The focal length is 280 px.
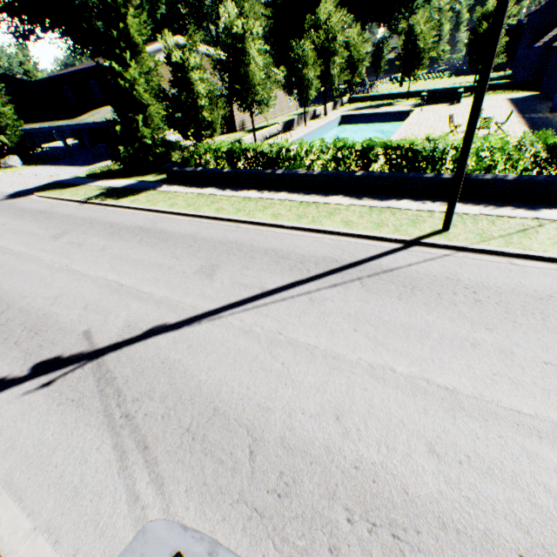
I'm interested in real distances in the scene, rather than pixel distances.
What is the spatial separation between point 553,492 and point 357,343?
2.92m

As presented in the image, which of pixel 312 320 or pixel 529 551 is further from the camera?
pixel 312 320

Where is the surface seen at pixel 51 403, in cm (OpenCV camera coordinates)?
(-406, 224, 498)

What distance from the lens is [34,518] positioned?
3611 millimetres

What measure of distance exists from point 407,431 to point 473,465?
78 cm

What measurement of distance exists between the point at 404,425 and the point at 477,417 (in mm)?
1027

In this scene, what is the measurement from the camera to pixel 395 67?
7256 centimetres

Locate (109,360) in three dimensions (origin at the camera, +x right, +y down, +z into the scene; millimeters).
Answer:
(-3424, 1663, 5633)

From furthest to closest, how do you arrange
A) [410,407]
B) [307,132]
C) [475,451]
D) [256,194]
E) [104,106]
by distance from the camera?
1. [104,106]
2. [307,132]
3. [256,194]
4. [410,407]
5. [475,451]

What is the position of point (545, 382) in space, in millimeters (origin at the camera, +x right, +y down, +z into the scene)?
(4041, 1575, 4219)

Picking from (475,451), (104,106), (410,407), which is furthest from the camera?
(104,106)

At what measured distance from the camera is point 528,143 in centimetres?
845

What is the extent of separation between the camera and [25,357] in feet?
19.7

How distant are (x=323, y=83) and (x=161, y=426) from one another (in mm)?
32944

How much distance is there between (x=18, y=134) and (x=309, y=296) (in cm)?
3893

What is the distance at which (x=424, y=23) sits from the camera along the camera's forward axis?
1168 inches

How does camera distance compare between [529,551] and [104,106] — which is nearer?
[529,551]

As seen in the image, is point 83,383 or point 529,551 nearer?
point 529,551

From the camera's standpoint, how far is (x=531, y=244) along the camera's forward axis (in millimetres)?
6938

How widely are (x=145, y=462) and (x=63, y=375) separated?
2837 millimetres

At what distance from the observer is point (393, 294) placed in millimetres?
6199

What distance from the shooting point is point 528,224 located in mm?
7664

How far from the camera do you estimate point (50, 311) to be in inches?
286
